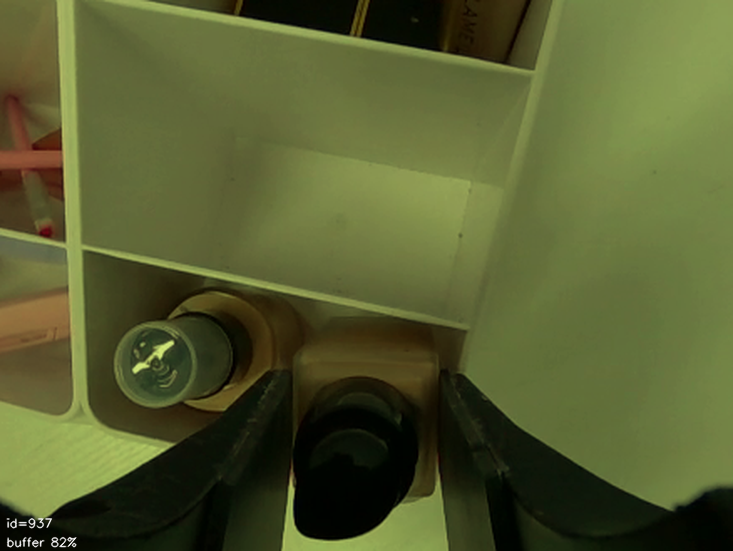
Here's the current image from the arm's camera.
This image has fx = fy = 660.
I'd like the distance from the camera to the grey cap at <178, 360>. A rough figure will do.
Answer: 6 inches
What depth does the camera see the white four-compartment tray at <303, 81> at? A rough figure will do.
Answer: 6 inches
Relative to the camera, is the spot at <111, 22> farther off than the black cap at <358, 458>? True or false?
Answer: true
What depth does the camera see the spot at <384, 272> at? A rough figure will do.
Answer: 9 inches
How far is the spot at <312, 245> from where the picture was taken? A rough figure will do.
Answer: 9 inches
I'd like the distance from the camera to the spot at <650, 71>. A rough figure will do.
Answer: 9 inches
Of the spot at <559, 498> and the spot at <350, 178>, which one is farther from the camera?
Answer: the spot at <350, 178>
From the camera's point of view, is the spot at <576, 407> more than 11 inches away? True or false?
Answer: false
